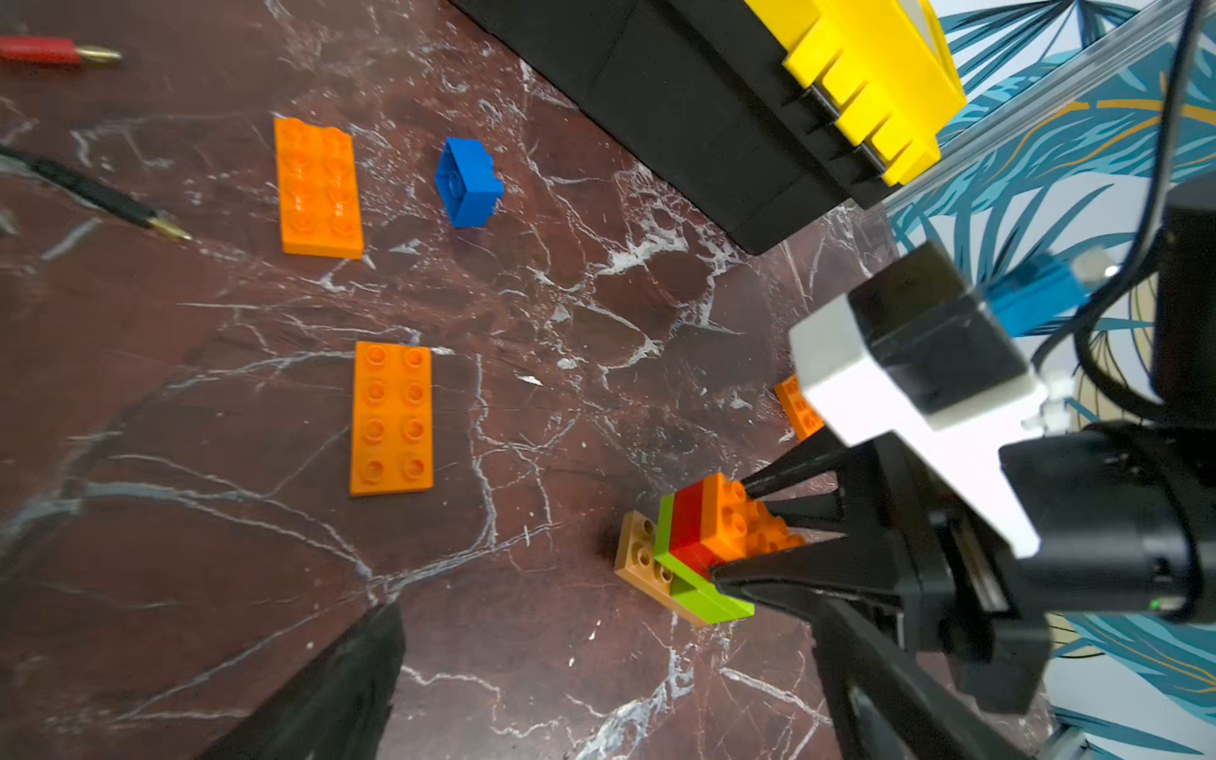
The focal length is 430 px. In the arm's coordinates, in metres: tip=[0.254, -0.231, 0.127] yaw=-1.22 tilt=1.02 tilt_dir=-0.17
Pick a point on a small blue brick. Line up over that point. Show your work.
Small blue brick: pixel (470, 188)
Going straight down, the gripper lands at: (430, 588)
Gap right in the picture ≈ -0.014 m (measured parallel to the ground, though from here the point appears right of the landing spot)
Gap up in the picture ≈ 0.173 m
Picture right, in the arm's axes = (cos(yaw), sin(yaw)) = (cos(-1.22), sin(-1.22)) = (0.344, -0.939)
Picture up, in the arm's axes = (-sin(yaw), cos(yaw)) = (0.939, 0.344)
Move = gap right × picture right + gap up × picture up = -0.014 × (0.344, -0.939) + 0.173 × (0.939, 0.344) = (0.158, 0.073) m
New position = tip + move = (0.254, -0.231) + (0.158, 0.073) = (0.412, -0.158) m
Distance to move = √(0.158² + 0.073²) = 0.174 m
Lined up before moving (within 0.02 m)? 0.174 ≥ 0.02, so no
